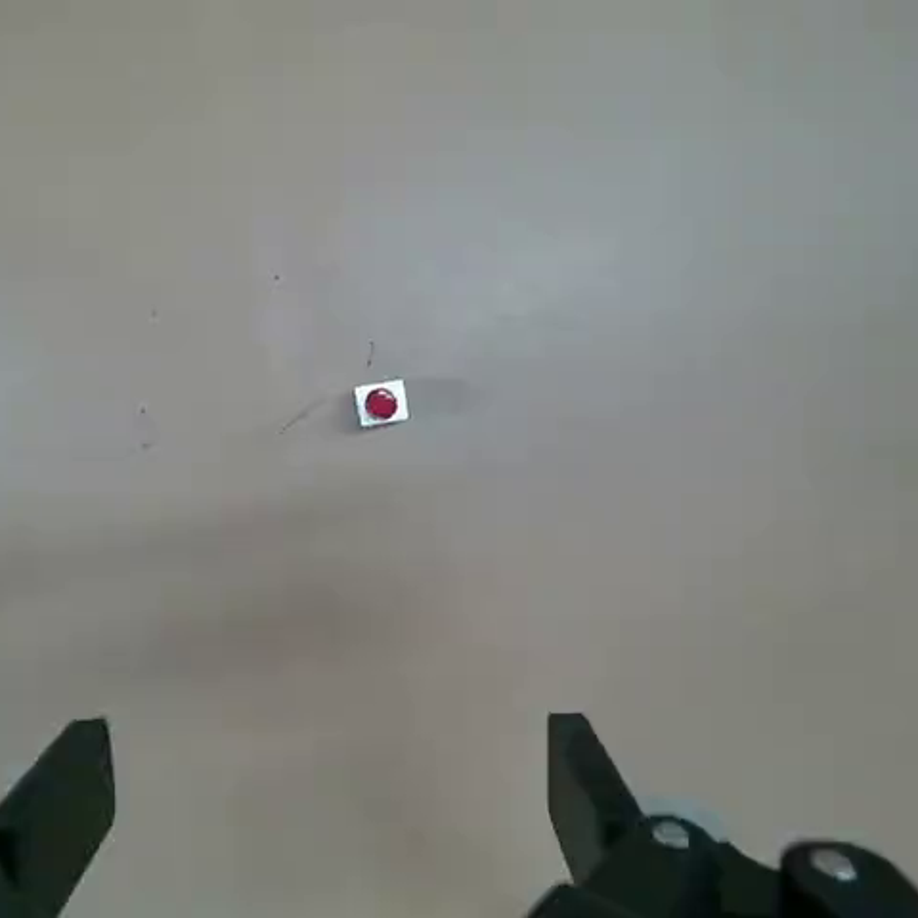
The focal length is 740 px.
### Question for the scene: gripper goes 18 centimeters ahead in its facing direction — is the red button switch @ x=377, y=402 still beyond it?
yes

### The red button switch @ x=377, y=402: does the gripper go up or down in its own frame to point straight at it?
up

